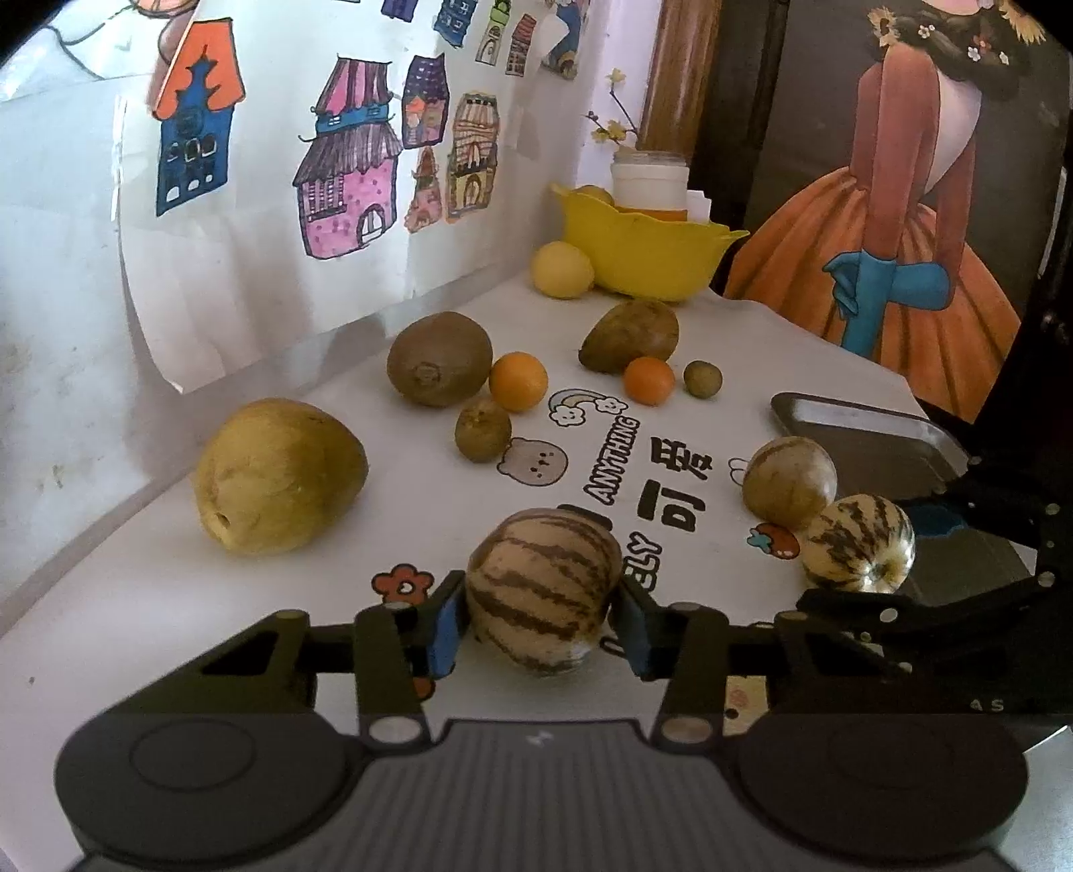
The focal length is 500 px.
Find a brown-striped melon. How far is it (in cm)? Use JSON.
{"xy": [541, 589], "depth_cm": 12.5}
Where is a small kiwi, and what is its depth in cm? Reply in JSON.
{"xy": [483, 430], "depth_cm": 22.9}
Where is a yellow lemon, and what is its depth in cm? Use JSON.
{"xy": [562, 268], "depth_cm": 44.5}
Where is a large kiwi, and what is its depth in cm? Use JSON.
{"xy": [438, 358], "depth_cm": 24.7}
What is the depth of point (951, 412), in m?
0.738
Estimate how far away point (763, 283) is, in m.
0.779
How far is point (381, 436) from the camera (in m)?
0.241
